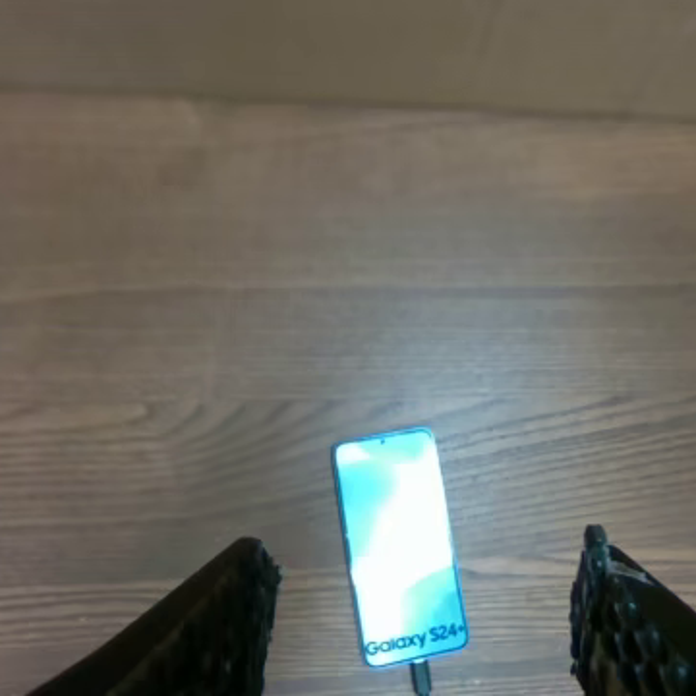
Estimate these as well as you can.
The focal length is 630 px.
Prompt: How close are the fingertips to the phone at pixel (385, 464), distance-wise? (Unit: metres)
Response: 0.37 m

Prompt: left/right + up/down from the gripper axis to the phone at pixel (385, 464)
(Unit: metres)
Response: left by 0.04 m and down by 0.21 m

